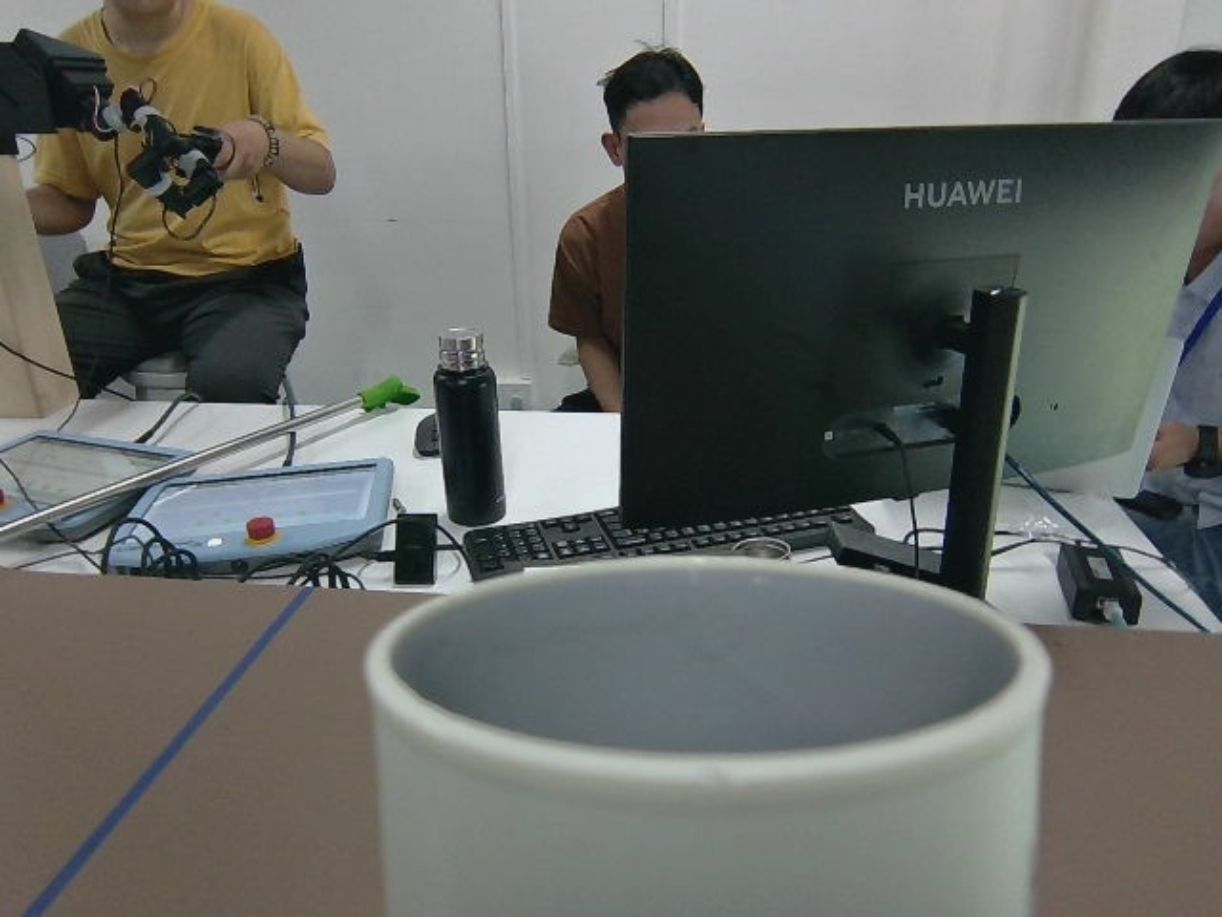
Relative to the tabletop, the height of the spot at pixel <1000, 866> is two hundred eighty-nine millimetres.
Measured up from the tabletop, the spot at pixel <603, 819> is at three hundred four millimetres.
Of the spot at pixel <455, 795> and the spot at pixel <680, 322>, the spot at pixel <680, 322> is lower.
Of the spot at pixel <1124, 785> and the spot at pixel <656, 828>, the spot at pixel <656, 828> is higher.
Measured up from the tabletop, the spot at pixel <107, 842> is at zero millimetres.
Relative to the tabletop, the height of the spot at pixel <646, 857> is three hundred millimetres.
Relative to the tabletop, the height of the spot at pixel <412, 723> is three hundred six millimetres.
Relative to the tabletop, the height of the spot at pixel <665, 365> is one hundred eighty-three millimetres.
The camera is three hundred seventy-six millimetres above the tabletop.
